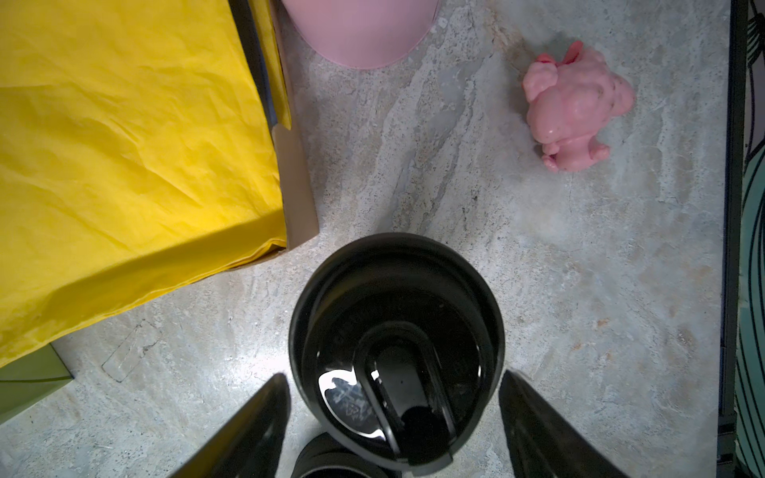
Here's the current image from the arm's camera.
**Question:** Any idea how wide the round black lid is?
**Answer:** Just about 8.0cm.

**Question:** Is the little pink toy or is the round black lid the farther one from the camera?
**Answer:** The little pink toy.

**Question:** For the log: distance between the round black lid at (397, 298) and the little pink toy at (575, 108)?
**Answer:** 14.1cm or so.

